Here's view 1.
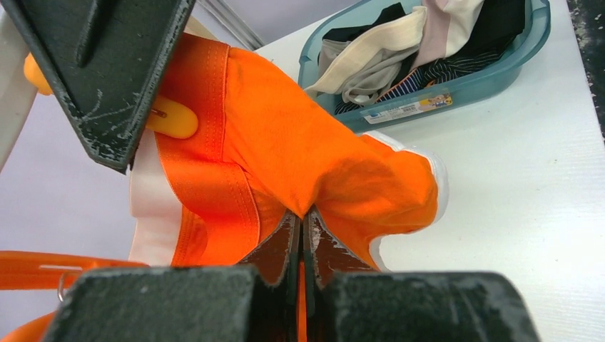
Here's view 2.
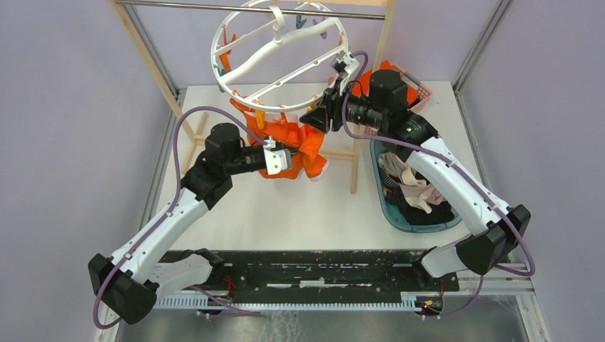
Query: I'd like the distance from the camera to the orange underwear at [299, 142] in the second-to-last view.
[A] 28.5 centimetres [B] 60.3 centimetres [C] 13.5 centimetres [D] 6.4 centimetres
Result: C
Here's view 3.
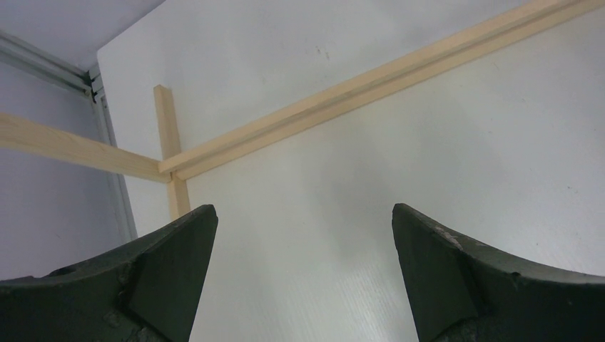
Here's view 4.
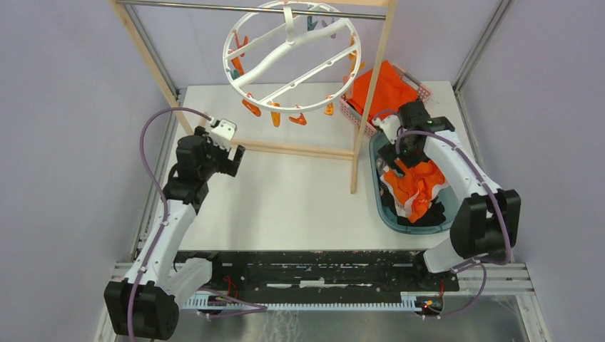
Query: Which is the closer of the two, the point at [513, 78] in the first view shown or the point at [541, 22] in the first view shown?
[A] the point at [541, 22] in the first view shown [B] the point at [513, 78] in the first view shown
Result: A
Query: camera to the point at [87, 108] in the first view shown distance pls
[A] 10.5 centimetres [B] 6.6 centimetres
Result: A
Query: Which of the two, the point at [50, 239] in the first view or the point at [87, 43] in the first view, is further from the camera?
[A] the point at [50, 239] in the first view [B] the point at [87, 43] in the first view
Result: A
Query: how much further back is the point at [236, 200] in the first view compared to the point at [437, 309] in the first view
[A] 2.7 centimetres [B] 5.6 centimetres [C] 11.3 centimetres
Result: C
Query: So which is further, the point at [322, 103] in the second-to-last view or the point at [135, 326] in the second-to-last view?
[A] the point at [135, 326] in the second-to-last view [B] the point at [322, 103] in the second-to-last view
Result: B
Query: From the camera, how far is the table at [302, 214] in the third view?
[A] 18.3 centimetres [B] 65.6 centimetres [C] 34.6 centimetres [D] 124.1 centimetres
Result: C
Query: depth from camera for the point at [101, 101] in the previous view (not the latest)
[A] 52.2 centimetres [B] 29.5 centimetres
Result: A
